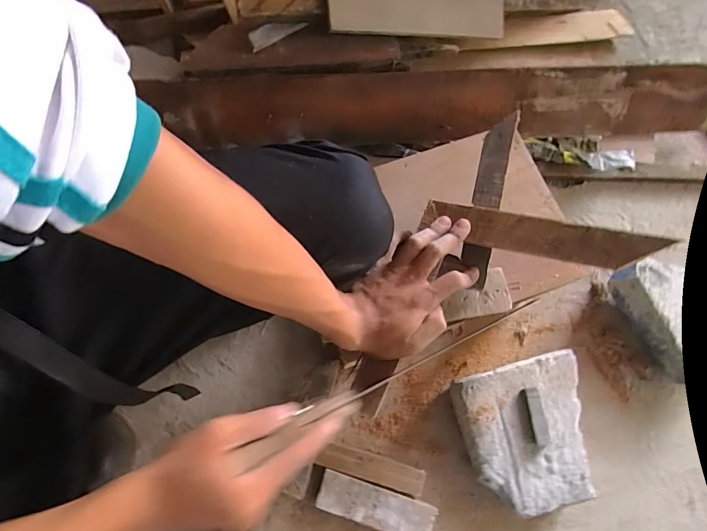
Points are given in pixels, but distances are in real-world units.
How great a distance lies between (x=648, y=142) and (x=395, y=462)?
2.556 feet

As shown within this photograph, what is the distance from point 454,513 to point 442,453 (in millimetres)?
85

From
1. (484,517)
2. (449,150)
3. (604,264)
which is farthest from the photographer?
(484,517)

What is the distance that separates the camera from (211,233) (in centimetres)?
20.1

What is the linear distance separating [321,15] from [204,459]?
66.1cm

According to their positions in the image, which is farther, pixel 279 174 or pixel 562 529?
pixel 562 529

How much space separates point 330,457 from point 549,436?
0.319 m

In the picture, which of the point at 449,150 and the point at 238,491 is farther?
the point at 449,150

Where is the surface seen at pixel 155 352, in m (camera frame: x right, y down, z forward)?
(-0.190, 0.084, 0.383)

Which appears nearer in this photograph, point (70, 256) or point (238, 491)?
point (238, 491)

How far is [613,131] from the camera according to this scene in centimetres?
78.7

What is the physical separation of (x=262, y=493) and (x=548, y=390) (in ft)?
1.552

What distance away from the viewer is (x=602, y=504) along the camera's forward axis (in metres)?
0.615

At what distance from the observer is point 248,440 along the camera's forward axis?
305 mm

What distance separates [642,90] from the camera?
75.5cm

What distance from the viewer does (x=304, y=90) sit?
0.711m

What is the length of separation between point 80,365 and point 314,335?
370 millimetres

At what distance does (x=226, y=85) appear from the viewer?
673mm

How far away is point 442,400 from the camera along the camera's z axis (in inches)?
25.68

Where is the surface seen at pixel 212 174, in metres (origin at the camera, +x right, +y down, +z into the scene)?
(-0.074, -0.048, 0.209)

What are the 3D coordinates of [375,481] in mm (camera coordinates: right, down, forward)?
(33, 321, 593)

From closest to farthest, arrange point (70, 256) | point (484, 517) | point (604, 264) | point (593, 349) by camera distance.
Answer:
point (70, 256)
point (604, 264)
point (484, 517)
point (593, 349)

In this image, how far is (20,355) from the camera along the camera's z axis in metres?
0.336
